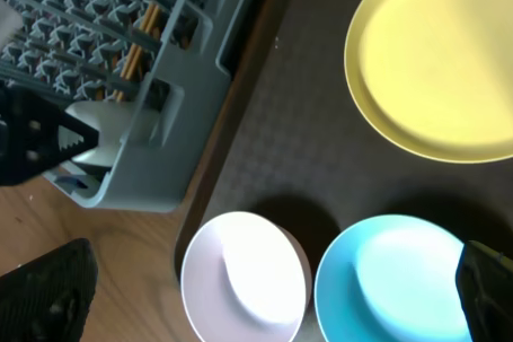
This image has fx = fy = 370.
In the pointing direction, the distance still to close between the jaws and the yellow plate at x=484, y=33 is 23.1 centimeters.
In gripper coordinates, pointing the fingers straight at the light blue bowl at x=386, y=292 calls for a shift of 9.1 centimeters to the right and 16.4 centimeters down.
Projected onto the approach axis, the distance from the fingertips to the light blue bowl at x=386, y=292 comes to 14.4 centimeters.
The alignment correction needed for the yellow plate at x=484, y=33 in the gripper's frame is 17.0 centimeters to the right and 2.6 centimeters up.
